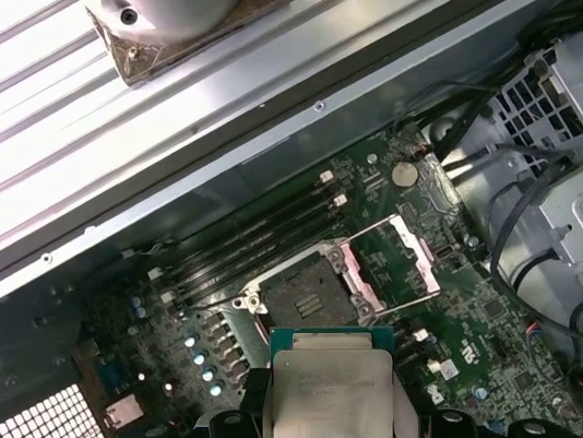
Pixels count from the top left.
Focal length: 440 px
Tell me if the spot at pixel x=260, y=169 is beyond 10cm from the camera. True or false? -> true
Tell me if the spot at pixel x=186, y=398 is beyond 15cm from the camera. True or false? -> true
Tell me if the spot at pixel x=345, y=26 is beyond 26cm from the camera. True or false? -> true
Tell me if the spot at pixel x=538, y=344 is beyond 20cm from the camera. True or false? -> true
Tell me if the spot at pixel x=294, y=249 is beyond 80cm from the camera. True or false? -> false
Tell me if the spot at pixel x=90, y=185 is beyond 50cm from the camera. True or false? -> false
